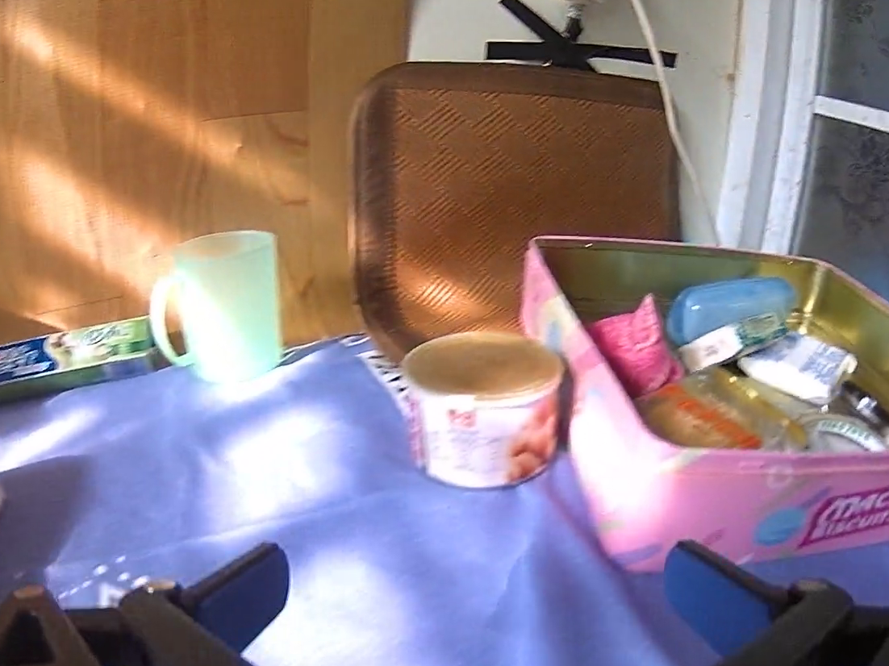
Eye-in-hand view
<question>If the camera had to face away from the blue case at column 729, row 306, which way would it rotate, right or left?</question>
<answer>Left</answer>
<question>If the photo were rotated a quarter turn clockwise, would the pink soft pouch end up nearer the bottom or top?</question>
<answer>Bottom</answer>
